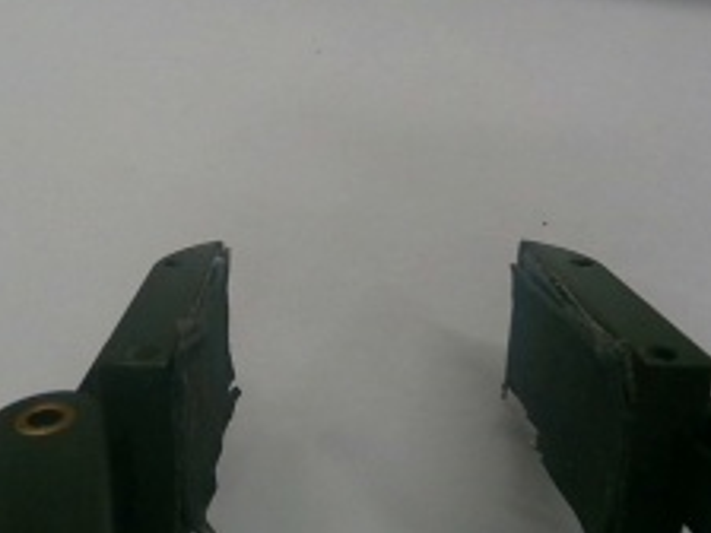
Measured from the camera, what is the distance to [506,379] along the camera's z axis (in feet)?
0.384

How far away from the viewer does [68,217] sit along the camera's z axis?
0.494 feet

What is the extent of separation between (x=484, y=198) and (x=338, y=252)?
3.1 centimetres

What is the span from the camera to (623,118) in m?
0.146

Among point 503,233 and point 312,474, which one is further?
point 503,233

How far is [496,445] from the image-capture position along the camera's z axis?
0.373 ft

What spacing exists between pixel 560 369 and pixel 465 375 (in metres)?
0.038

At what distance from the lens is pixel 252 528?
11.1 centimetres

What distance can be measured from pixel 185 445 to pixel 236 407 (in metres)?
0.053

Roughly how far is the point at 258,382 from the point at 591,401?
6.5 cm

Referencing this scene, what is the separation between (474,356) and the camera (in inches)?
4.81

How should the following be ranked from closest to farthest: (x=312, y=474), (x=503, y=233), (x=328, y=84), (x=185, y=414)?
(x=185, y=414) → (x=312, y=474) → (x=503, y=233) → (x=328, y=84)

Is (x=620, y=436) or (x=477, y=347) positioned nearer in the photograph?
(x=620, y=436)

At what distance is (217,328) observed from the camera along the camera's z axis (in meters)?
0.086

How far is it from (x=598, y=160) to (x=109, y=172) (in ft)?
0.349

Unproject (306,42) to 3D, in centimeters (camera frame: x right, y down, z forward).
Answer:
(-1.2, -5.6, 17.1)

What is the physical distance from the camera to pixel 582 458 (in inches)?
3.12

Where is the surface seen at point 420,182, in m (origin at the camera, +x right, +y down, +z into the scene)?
(0.013, -0.017, 0.144)

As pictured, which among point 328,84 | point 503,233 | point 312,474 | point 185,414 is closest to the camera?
point 185,414

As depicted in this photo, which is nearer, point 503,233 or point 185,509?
point 185,509

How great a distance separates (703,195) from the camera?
0.134 meters

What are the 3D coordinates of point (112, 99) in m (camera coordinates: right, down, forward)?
(-0.061, -0.042, 0.169)

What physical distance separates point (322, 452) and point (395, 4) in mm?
114
